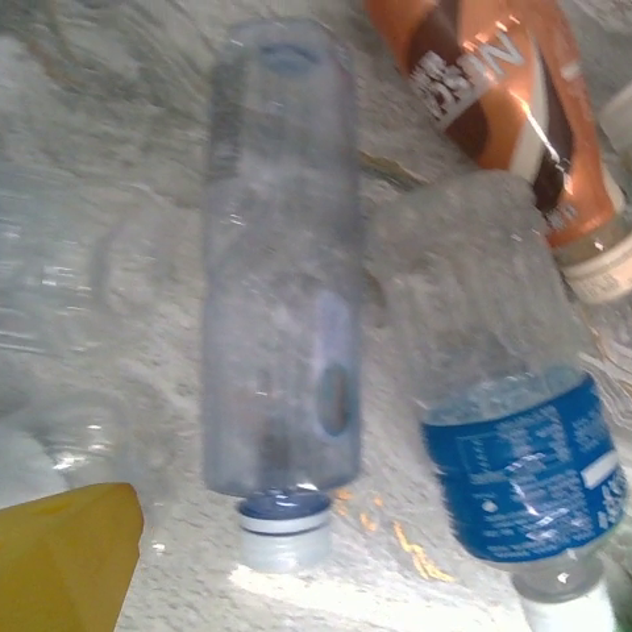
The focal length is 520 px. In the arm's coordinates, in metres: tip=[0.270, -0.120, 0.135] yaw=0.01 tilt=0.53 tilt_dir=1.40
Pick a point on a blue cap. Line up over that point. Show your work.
Blue cap: at (286, 514)
Spot straight below the gripper: (366, 424)
Error right in the image ~ -0.028 m
Error up in the image ~ -0.023 m
Image right, in the arm's axes = (cos(yaw), sin(yaw)) = (cos(0.01), sin(0.01)) = (1.000, 0.010)
Image up, in the arm's axes = (-sin(yaw), cos(yaw)) = (-0.010, 1.000)
Move = error right * image right + error up * image up = -0.028 * (1.000, 0.010) + (-0.023) * (-0.010, 1.000) = (-0.028, -0.023) m
Goal = tip + move = (0.270, -0.120) + (-0.028, -0.023) = (0.242, -0.143) m
Length of the move = sqrt((-0.028)**2 + (-0.023)**2) = 0.036 m
Lined up before moving (within 0.02 m)? 0.036 >= 0.02, so no
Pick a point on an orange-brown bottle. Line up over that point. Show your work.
Orange-brown bottle: at (515, 92)
Spot straight below the gripper: (366, 424)
Error right in the image ~ 0.046 m
Error up in the image ~ 0.115 m
Image right, in the arm's axes = (cos(yaw), sin(yaw)) = (cos(0.01), sin(0.01)) = (1.000, 0.010)
Image up, in the arm's axes = (-sin(yaw), cos(yaw)) = (-0.010, 1.000)
Move = error right * image right + error up * image up = 0.046 * (1.000, 0.010) + 0.115 * (-0.010, 1.000) = (0.045, 0.115) m
Goal = tip + move = (0.270, -0.120) + (0.045, 0.115) = (0.315, -0.005) m
Length of the move = sqrt(0.045**2 + 0.115**2) = 0.123 m
Lined up before moving (within 0.02 m)? 0.123 >= 0.02, so no
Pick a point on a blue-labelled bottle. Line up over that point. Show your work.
Blue-labelled bottle: at (522, 435)
Spot straight below the gripper: (366, 424)
Error right in the image ~ 0.044 m
Error up in the image ~ 0.005 m (measured in the arm's xy plane; from this camera angle, the point appears below the landing spot)
Image right, in the arm's axes = (cos(yaw), sin(yaw)) = (cos(0.01), sin(0.01)) = (1.000, 0.010)
Image up, in the arm's axes = (-sin(yaw), cos(yaw)) = (-0.010, 1.000)
Move = error right * image right + error up * image up = 0.044 * (1.000, 0.010) + 0.005 * (-0.010, 1.000) = (0.044, 0.005) m
Goal = tip + move = (0.270, -0.120) + (0.044, 0.005) = (0.314, -0.115) m
Length of the move = sqrt(0.044**2 + 0.005**2) = 0.044 m
Lined up before moving (within 0.02 m)? 0.044 >= 0.02, so no
